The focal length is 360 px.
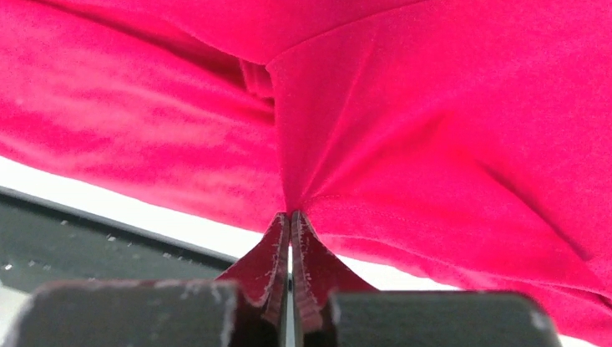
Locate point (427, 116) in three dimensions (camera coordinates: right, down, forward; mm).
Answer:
(50, -24, 150)

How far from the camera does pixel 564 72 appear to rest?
136mm

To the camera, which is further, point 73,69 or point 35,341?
point 73,69

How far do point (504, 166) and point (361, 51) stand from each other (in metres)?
0.08

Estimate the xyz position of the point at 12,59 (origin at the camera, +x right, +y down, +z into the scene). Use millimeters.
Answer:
(-149, -57, 175)

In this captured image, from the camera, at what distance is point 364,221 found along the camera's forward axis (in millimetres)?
176

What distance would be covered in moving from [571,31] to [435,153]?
0.205 ft

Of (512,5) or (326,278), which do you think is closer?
(326,278)

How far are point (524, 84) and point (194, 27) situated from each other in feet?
0.43

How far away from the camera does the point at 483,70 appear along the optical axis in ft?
0.45

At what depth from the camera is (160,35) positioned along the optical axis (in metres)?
0.16

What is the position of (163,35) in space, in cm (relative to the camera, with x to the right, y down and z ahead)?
(-6.3, -6.1, 15.6)

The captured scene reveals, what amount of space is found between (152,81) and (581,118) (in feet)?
0.59

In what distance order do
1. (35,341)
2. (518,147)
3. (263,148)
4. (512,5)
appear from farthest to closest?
(263,148), (518,147), (512,5), (35,341)

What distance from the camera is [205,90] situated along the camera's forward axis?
160mm

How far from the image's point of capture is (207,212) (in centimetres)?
21.0

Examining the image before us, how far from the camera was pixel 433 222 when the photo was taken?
17.5 centimetres

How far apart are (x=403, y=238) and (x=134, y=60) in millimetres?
151

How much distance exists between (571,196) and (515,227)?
26mm

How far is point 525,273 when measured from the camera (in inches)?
6.83

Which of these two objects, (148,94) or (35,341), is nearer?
(35,341)

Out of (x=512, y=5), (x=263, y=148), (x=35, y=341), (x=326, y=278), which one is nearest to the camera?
(x=35, y=341)

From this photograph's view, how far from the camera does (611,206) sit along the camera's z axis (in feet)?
0.52
